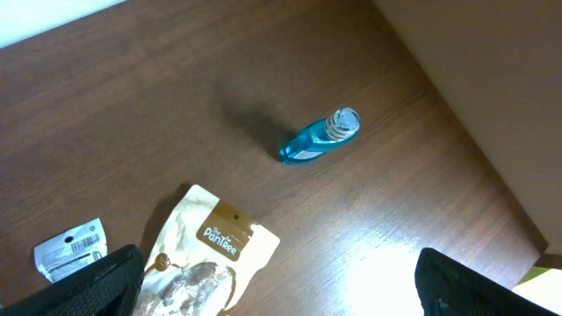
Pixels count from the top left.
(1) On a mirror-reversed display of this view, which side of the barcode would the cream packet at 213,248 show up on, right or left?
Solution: left
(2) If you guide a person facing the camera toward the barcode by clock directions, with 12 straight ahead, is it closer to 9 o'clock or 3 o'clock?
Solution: 3 o'clock
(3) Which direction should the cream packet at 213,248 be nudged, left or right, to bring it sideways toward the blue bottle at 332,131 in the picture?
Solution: right
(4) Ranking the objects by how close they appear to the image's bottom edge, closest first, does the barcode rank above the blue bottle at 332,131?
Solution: yes
